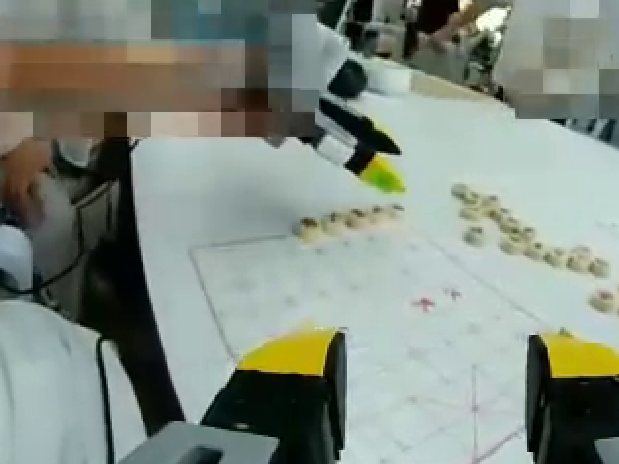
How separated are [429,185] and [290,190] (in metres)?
0.206

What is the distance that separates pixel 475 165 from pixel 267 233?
0.422m

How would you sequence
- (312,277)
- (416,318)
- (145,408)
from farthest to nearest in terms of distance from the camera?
(312,277)
(416,318)
(145,408)

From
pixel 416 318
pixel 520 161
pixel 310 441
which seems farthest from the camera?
pixel 520 161

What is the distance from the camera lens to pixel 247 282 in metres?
0.352

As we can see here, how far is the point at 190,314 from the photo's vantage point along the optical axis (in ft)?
1.018

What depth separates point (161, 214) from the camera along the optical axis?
42.3 centimetres

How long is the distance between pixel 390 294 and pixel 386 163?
13.6 cm

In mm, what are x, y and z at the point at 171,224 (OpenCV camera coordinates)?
(-143, -2, 411)

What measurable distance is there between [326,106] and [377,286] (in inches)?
7.14

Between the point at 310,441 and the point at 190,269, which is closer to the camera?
the point at 310,441

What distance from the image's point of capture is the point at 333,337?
0.113m

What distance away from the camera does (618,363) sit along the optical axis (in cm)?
7.9

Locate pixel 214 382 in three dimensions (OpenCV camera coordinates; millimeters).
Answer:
(-68, 101, 259)

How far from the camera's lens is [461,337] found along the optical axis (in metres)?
0.310

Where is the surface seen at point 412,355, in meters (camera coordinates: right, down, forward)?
(0.071, 0.094, 0.294)

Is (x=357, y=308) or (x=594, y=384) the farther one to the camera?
(x=357, y=308)

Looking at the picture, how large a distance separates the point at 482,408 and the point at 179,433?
0.792ft

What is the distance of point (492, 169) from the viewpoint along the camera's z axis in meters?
0.657

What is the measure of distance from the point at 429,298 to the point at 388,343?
7.4cm

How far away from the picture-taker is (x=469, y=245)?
43.4 cm

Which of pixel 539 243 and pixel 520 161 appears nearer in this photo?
pixel 539 243

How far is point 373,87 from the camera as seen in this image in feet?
3.465
